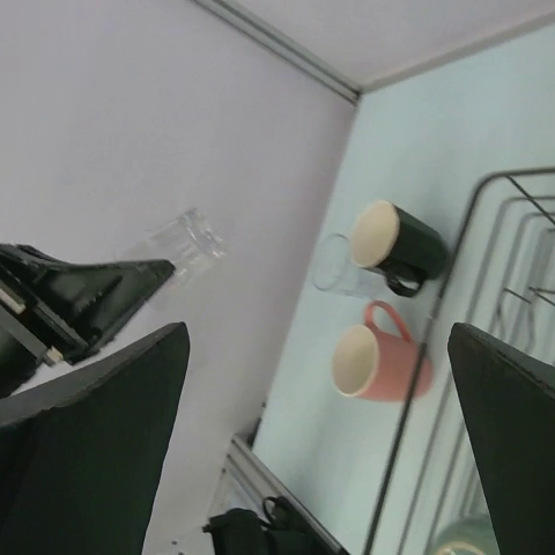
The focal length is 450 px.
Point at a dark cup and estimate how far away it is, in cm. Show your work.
Position in the image: (400, 246)
Edges: (357, 220), (436, 277)
Apparent size = √((436 − 357)² + (277 − 220)²) = 97 px
Actual size ≈ 12.0 cm
Depth = focal length × actual size ÷ apparent size = 450 × 12.0 ÷ 97 = 55.7 cm
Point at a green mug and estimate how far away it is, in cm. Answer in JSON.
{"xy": [468, 537], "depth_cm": 33.7}
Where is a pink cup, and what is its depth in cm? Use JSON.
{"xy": [379, 365], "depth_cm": 48.0}
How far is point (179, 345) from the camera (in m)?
0.139
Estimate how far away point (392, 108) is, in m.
0.773
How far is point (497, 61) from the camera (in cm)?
60.3
